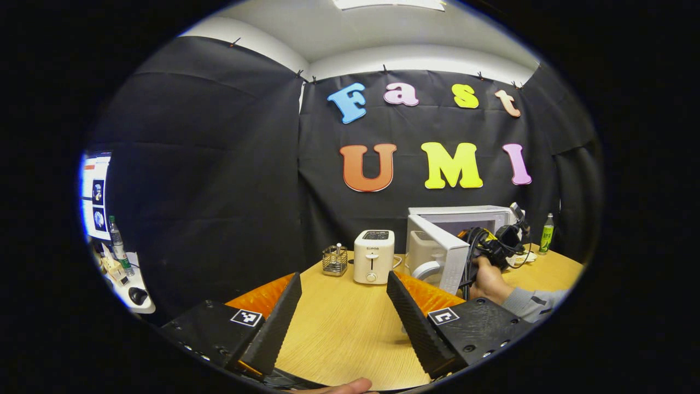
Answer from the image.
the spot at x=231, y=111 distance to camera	60.0 cm.
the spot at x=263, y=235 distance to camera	79.3 cm.
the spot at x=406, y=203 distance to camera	86.8 cm.
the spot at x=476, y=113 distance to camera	74.2 cm.
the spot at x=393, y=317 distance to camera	29.7 cm.
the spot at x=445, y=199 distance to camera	80.9 cm.
